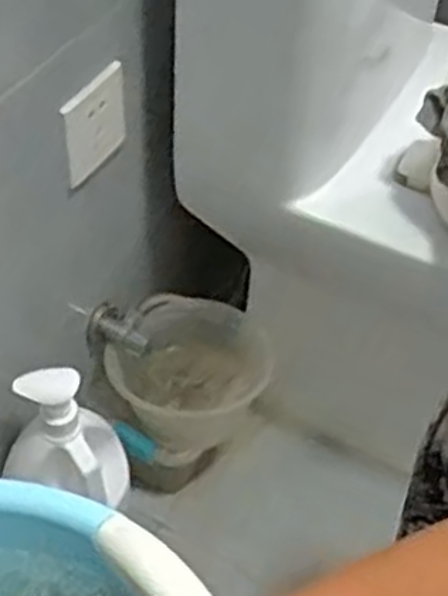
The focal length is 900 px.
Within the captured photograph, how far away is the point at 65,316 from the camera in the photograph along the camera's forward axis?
3.333ft

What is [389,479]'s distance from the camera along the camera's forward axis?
1121 millimetres

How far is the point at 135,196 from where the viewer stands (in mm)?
934

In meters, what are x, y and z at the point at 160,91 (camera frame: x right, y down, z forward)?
(-0.059, -0.195, 0.834)

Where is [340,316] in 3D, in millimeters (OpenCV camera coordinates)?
(131, 20, 1029)

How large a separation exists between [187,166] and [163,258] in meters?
0.131

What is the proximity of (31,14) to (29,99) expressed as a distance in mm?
88

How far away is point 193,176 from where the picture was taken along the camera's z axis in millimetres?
907

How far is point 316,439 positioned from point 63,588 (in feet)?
1.935

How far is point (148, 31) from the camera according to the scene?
791 millimetres

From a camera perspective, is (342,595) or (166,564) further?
(166,564)

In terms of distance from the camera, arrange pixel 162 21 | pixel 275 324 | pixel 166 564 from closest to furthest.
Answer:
pixel 166 564
pixel 162 21
pixel 275 324

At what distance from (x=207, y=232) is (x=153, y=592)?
502mm

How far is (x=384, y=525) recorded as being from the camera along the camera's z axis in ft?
3.627

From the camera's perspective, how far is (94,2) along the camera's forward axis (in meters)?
0.783

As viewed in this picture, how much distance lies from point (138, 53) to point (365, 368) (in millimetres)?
470

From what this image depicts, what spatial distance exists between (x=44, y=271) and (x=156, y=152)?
0.205 m

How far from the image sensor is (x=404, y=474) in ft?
3.698

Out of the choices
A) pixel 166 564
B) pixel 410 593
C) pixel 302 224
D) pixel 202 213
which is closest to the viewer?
pixel 410 593

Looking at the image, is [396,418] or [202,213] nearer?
[202,213]

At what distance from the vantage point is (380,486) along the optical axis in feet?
3.669

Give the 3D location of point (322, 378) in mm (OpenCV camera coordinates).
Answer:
(115, 95, 1082)

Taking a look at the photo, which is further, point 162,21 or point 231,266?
point 231,266
